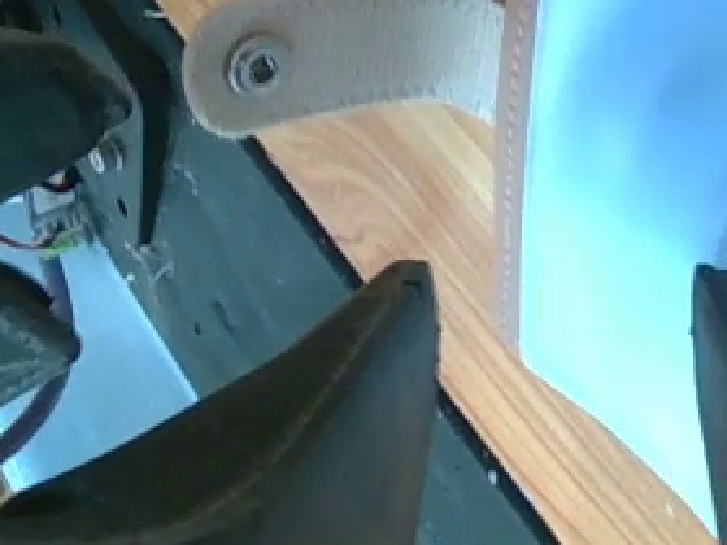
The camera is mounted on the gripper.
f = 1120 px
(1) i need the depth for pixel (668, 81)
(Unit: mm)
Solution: 136 millimetres
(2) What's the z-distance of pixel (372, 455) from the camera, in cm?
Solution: 9.4 centimetres
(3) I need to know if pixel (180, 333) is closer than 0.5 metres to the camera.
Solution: yes
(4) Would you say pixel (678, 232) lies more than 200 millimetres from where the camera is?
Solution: no
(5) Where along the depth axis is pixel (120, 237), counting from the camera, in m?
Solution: 0.360 metres
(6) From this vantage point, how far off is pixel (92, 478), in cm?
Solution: 8.5 centimetres
